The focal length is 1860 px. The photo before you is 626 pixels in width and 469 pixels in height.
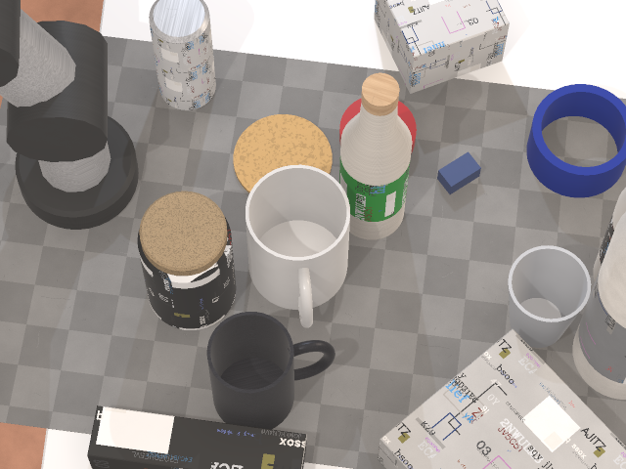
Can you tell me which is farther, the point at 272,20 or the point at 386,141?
the point at 272,20

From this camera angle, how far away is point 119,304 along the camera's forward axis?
1.656 meters

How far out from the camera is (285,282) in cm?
160.0

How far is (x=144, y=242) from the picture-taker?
1.531 meters

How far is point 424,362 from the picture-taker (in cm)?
163.5

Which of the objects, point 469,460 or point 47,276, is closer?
point 469,460

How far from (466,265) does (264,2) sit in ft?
1.079

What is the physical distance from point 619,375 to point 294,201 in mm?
321

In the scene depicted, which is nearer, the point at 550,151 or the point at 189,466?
the point at 189,466

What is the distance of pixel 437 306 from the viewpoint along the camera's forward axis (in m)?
1.656

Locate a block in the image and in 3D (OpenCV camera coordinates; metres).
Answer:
(459, 173), at (0.133, -0.055, 1.690)

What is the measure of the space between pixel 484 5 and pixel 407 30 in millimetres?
76

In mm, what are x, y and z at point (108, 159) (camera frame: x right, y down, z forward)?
(-183, -67, 1662)

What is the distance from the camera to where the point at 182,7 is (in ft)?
5.329

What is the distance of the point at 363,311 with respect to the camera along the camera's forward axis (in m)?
1.654

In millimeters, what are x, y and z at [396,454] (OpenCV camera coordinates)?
(69, 182, 1539)

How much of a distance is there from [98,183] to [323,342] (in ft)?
0.878

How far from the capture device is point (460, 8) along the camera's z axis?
1697 mm
